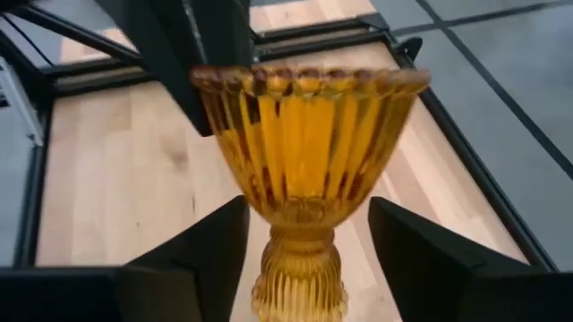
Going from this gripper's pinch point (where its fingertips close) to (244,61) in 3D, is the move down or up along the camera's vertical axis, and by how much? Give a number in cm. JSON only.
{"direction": "up", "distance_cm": 4.9}

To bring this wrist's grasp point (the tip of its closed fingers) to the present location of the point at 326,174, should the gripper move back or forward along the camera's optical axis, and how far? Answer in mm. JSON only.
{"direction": "back", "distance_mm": 30}

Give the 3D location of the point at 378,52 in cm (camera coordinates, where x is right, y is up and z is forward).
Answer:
(21.3, 24.4, 66.2)

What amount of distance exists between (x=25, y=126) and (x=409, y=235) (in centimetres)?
65.3

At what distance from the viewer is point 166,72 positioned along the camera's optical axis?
87 millimetres

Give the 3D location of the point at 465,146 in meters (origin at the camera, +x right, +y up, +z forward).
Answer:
(0.330, 0.023, 0.530)

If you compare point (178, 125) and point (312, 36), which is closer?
point (178, 125)

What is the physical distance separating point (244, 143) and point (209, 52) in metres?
0.03

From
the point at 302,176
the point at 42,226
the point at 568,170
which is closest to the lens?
the point at 302,176

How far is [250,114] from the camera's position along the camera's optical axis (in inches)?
2.85

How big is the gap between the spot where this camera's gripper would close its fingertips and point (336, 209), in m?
0.02

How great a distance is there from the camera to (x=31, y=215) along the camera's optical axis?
0.45 meters

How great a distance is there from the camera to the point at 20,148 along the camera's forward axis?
51.0 cm

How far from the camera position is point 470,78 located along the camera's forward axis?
1756 millimetres

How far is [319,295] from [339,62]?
61.2 cm

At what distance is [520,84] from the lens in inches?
70.22

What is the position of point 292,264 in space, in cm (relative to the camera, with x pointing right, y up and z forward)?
(0.2, -3.5, 9.7)

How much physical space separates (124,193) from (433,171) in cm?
53.3

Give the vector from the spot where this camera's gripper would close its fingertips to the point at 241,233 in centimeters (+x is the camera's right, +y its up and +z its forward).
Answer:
(-2.4, -0.5, -1.8)

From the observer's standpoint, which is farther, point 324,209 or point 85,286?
point 324,209

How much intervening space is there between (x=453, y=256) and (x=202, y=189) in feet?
1.50

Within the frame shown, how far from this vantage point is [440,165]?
524mm

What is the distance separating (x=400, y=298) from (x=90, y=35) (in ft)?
1.97

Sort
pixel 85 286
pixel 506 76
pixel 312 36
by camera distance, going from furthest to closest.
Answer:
pixel 506 76, pixel 312 36, pixel 85 286

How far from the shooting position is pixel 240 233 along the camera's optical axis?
9.0cm

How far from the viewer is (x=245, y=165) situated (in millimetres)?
81

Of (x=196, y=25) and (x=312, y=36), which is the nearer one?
(x=196, y=25)
